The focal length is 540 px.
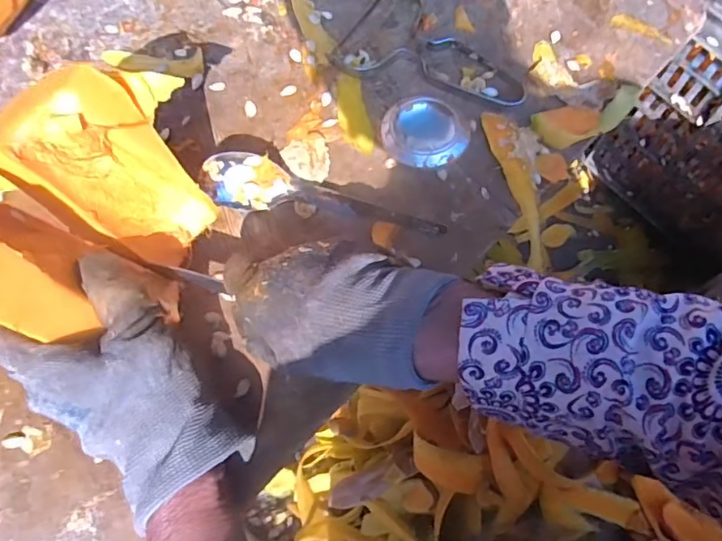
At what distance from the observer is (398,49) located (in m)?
0.41

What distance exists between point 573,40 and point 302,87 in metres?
0.22

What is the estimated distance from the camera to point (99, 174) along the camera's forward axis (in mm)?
308

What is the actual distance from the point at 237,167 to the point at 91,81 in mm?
107

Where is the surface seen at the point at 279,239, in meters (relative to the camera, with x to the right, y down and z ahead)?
(-0.053, -0.021, 0.373)

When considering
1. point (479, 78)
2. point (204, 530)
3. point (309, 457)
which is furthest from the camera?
point (309, 457)

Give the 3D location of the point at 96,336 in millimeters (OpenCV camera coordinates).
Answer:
(-130, 33, 288)

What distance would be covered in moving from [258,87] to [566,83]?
0.23 meters

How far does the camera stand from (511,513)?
1.502ft

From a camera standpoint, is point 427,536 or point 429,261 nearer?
point 429,261

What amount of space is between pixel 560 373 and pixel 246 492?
19.2 cm

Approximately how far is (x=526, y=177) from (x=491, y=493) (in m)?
0.28

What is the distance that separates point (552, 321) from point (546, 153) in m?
0.20

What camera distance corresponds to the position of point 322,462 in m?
0.59

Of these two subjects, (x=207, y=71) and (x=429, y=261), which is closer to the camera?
(x=429, y=261)

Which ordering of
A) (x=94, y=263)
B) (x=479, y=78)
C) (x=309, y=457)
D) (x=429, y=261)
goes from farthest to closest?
(x=309, y=457)
(x=479, y=78)
(x=429, y=261)
(x=94, y=263)

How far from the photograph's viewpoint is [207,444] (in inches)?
11.17

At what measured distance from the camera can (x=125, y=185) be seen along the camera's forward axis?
32.1 cm

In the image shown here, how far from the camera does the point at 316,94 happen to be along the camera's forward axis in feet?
1.34

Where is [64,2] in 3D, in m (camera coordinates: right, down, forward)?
(-0.234, -0.215, 0.463)

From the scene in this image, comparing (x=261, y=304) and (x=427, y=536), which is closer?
(x=261, y=304)

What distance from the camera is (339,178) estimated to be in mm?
384

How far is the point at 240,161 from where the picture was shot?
0.37 metres
